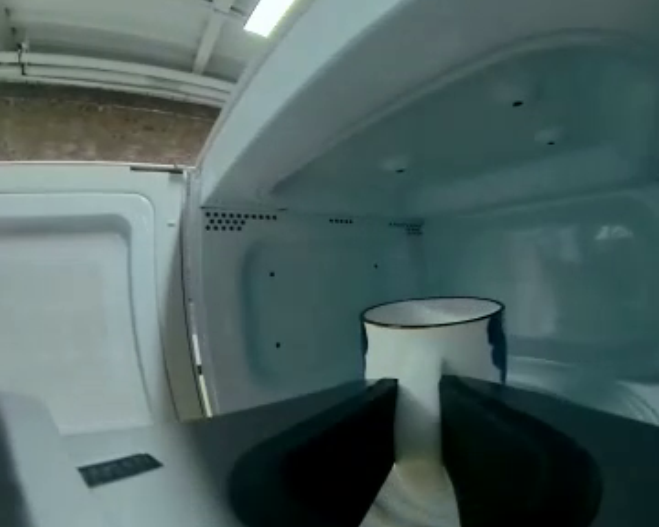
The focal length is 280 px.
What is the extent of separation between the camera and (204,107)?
265.4cm

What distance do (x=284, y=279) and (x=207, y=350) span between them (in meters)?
0.087

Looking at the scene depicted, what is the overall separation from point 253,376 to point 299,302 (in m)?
0.075

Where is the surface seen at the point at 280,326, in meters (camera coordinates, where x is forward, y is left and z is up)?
(0.254, 0.044, -0.056)

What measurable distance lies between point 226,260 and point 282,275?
5.1 centimetres

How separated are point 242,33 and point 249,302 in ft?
9.326

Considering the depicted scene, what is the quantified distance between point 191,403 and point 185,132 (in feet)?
9.997

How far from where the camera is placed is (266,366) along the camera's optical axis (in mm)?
243

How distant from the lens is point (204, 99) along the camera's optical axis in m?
2.497

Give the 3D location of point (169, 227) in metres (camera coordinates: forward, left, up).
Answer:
(0.214, 0.125, 0.025)

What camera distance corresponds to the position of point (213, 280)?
22.7cm

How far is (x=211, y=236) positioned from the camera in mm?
227

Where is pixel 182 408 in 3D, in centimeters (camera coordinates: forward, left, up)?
(21.1, 12.2, -11.3)

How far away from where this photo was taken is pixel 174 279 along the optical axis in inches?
8.52

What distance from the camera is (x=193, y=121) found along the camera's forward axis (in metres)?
2.613

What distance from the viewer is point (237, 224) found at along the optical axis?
0.238m

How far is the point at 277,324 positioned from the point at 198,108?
10.338ft

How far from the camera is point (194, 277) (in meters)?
0.222
